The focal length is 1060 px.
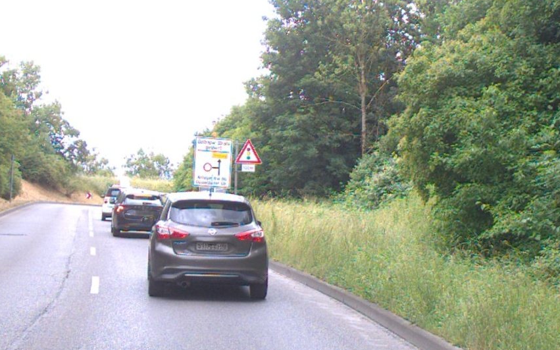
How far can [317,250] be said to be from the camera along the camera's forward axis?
19893mm

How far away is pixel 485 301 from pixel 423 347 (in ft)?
3.12

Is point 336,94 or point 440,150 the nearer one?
point 440,150

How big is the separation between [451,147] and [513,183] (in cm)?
122

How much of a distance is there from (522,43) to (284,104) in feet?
125

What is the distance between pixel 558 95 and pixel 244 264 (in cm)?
623

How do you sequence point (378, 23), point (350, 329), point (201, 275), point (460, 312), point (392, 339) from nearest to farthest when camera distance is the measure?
point (460, 312), point (392, 339), point (350, 329), point (201, 275), point (378, 23)

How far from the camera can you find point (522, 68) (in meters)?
17.7

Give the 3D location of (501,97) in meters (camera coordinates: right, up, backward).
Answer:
(3.56, 1.18, -17.00)

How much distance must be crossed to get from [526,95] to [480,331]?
8.36 metres

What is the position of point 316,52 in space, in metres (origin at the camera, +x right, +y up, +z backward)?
(1.87, 5.87, -53.71)

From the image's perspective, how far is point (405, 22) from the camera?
56.2 m

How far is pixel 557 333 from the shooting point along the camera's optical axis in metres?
8.60

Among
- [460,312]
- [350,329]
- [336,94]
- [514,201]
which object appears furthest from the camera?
[336,94]

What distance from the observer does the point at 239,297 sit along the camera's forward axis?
637 inches

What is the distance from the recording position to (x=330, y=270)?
17970 millimetres

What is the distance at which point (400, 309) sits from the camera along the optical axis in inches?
517

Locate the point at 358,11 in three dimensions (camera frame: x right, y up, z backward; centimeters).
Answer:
(384, 754, -5148)

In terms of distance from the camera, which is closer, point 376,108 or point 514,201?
point 514,201

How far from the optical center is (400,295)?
1354 centimetres

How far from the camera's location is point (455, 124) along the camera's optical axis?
17502 mm

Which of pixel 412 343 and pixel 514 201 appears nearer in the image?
pixel 412 343

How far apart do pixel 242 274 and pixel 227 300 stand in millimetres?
608
